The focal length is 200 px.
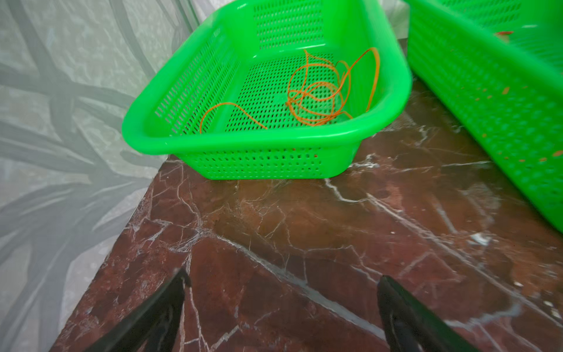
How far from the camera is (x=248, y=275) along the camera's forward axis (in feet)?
0.605

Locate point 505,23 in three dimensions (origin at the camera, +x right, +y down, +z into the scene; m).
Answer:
(0.341, -0.215, 0.299)

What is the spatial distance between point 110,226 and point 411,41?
49.2 cm

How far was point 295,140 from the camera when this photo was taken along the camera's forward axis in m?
0.137

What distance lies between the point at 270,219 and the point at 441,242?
15.4 centimetres

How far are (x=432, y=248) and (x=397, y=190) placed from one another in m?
0.057

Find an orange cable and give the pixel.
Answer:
(320, 91)

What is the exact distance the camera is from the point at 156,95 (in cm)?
22.7

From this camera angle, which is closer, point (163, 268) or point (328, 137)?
point (328, 137)

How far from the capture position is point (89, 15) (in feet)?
0.868

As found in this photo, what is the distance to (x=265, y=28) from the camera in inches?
15.63

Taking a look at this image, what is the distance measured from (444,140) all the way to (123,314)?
37.0cm

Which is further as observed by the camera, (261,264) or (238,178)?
(238,178)

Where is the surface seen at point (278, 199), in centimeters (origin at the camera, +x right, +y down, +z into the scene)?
(-0.2, 2.6, 22.5)

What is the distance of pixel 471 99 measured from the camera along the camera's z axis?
7.58 inches

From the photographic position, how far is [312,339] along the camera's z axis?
0.149 meters

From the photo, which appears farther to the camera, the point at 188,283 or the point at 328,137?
the point at 188,283

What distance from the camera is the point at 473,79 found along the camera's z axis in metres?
0.183
